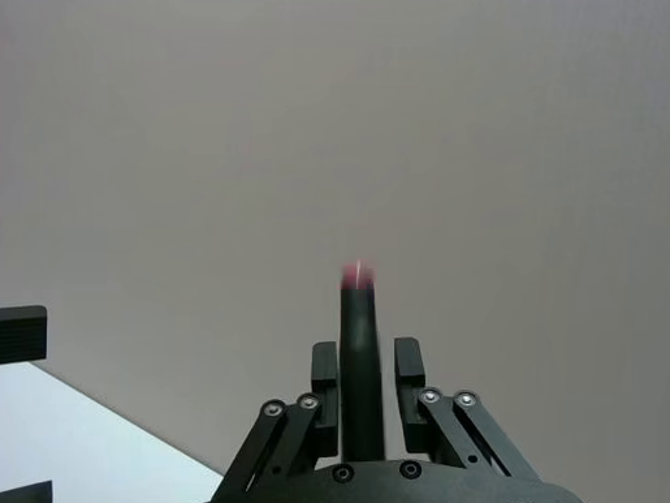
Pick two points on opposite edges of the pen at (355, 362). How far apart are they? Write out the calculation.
Real size ~ 1.2 cm
Endpoints: (340, 363), (380, 362)
Size in the image = sqrt((380 - 340)**2 + (363 - 362)**2) = 40 px
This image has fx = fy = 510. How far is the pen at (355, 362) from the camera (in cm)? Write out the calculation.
Depth = focal length * real size / size in the image = 510 * 1.2 / 40 = 15.3 cm
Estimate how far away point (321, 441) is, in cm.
13.4
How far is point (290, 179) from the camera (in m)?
0.368
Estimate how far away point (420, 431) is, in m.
0.132
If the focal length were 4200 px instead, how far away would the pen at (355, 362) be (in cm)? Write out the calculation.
Depth = focal length * real size / size in the image = 4200 * 1.2 / 40 = 126.0 cm
